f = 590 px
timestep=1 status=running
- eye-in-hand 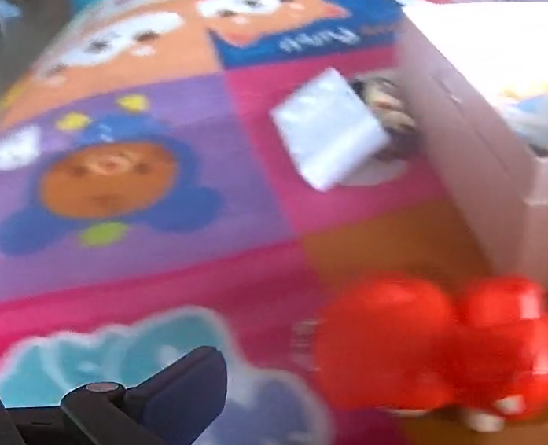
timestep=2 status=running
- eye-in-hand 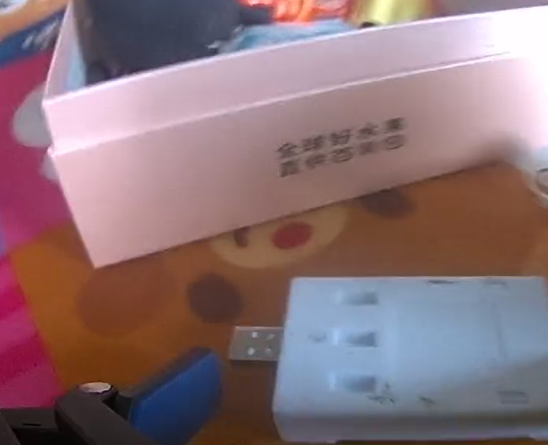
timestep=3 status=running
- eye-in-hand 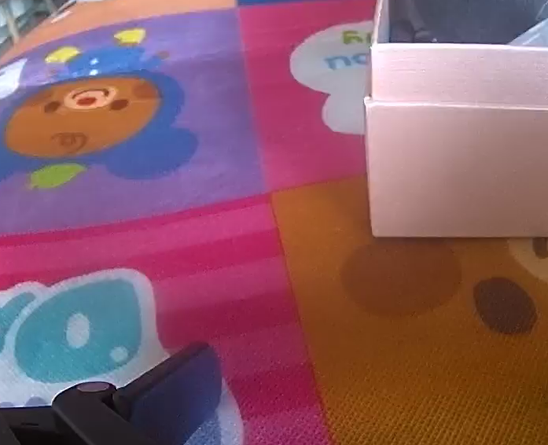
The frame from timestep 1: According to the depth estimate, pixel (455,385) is 15.8 centimetres from the camera.
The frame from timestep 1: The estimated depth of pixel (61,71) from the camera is 47.1 centimetres.
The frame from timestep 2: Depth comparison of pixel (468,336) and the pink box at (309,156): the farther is the pink box at (309,156).
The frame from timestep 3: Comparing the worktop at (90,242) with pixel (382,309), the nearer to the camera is pixel (382,309).
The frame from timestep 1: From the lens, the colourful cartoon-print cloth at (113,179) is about 33.8 centimetres away.
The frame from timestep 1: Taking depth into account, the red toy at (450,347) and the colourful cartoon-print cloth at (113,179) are 23.9 centimetres apart.
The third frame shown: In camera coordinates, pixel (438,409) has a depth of 14.0 centimetres.
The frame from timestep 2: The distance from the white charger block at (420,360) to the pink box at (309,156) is 9.2 centimetres.
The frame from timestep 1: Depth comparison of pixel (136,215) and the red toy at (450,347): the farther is pixel (136,215).
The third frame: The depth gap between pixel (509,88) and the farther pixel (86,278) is 4.7 centimetres.
